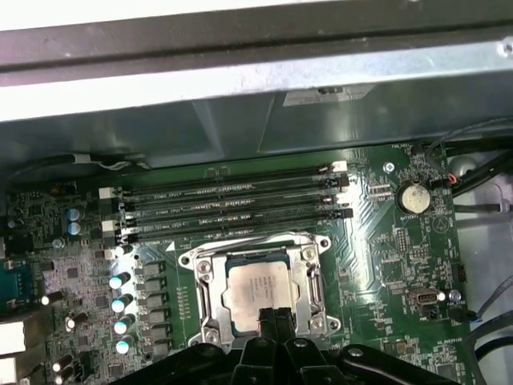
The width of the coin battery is 1 inch.
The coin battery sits 9 inches from the camera.
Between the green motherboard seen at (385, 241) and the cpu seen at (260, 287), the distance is 4 inches.
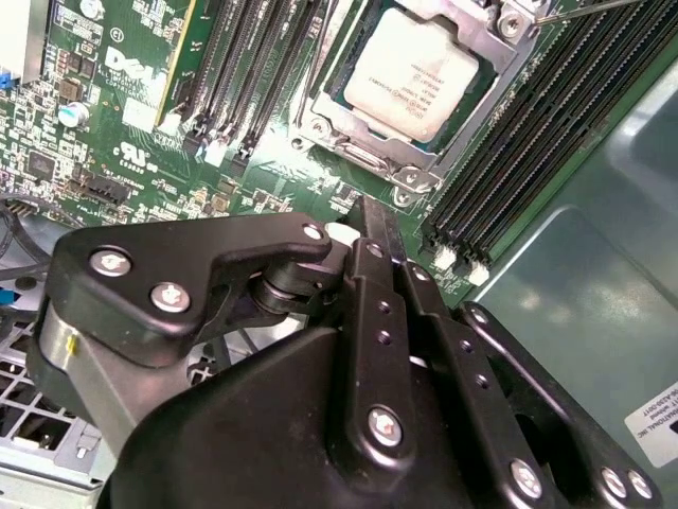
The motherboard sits 7 inches from the camera.
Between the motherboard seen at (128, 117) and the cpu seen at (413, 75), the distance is 5 inches.
